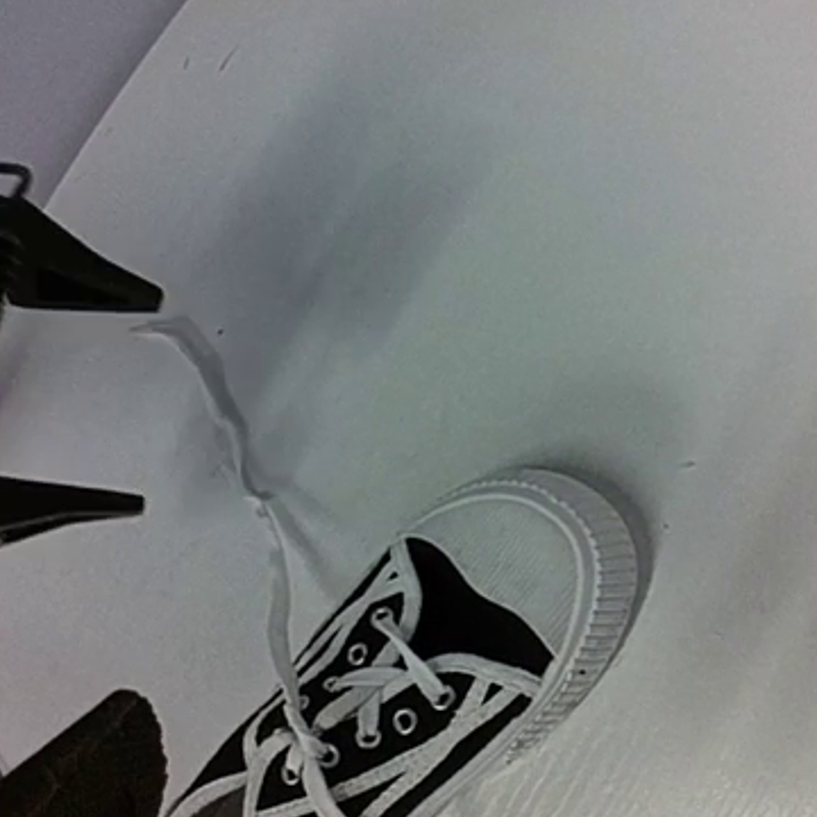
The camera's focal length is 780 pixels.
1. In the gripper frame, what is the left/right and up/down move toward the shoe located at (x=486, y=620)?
6 millimetres left, 106 millimetres down
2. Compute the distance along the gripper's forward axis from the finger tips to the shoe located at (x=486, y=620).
roughly 121 millimetres
